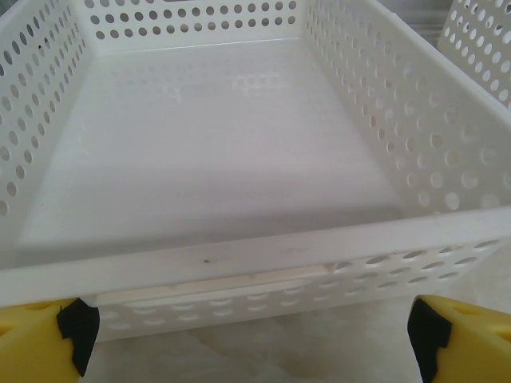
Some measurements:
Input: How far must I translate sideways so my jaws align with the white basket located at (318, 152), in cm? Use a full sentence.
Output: For the fingers to line up with the white basket located at (318, 152), the hand should shift 4.8 centimetres right.
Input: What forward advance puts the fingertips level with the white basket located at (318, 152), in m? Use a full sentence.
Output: The approach depth from the fingertips to the white basket located at (318, 152) is about 0.150 metres.
